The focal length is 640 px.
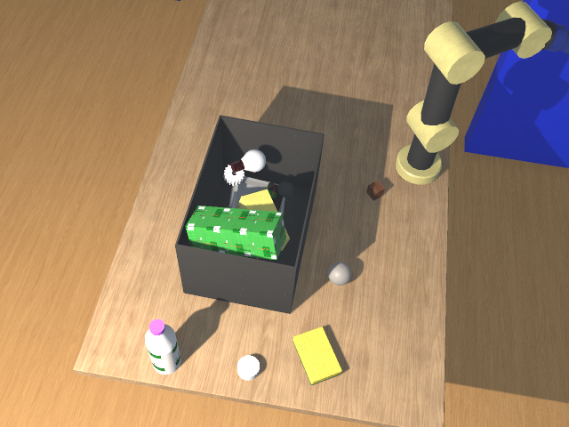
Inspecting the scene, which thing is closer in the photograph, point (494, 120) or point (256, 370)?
point (256, 370)

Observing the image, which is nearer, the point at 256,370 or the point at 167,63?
the point at 256,370

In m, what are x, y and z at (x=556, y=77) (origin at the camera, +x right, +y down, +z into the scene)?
(0.978, -0.486, 2.265)

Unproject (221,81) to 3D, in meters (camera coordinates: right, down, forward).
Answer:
(-0.189, -0.399, 1.921)

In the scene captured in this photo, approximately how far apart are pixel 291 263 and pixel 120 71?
1.641m

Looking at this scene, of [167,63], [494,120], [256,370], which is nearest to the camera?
[256,370]

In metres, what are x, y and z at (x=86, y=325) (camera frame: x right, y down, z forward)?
(-0.667, 0.377, 2.152)

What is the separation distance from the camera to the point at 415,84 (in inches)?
77.02

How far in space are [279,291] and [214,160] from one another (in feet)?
1.242

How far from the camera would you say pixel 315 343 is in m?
1.438

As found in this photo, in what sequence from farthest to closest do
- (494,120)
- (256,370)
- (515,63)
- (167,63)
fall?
(167,63) → (494,120) → (515,63) → (256,370)

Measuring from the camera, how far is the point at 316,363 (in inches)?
55.59

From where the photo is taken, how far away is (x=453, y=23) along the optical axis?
1406 millimetres

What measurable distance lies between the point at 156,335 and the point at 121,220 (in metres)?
1.193

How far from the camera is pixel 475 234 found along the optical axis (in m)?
2.434

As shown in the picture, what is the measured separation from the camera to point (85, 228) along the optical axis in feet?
7.762

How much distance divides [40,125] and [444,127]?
1.767m

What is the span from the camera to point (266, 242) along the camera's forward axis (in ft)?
4.327

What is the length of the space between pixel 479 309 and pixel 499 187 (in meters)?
0.574

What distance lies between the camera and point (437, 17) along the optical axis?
214.1 cm

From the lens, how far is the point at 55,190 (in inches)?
96.59

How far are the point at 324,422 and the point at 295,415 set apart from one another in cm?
9.5

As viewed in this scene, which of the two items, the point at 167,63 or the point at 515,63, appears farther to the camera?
the point at 167,63
